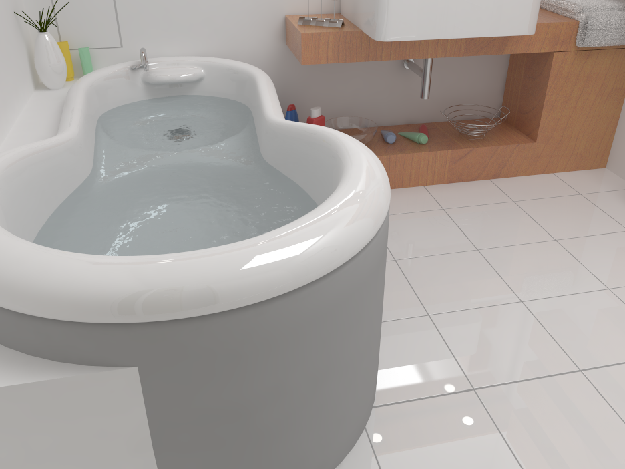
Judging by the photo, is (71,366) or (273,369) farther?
(273,369)

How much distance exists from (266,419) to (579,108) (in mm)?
2226

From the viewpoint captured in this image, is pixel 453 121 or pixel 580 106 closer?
pixel 580 106

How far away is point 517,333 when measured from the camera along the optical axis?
6.03 feet

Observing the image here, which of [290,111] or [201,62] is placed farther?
[290,111]

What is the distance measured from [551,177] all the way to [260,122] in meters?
1.55

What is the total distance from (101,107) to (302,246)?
152 centimetres

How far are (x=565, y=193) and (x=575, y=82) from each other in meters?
0.50

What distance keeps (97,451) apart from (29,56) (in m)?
1.80

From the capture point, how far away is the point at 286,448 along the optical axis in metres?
1.24

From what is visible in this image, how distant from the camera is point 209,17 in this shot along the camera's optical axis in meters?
2.50

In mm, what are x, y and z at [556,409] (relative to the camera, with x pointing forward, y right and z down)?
(1569, 651, 468)

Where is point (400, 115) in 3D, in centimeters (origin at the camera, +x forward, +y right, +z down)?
(292, 43, -59)

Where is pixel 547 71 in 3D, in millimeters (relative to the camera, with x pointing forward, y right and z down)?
(2590, 1036, -721)

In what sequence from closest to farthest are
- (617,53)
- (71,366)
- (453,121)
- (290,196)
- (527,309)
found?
(71,366) < (290,196) < (527,309) < (617,53) < (453,121)

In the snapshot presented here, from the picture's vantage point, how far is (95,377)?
101cm

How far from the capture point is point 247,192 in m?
1.70

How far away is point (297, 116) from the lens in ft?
8.76

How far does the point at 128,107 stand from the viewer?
7.75 ft

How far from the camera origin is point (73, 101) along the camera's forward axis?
2.00 metres

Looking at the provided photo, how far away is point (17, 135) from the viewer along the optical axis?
194 centimetres

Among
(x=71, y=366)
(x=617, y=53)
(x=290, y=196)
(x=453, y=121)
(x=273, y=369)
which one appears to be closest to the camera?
(x=71, y=366)

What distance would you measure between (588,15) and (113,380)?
7.79 feet
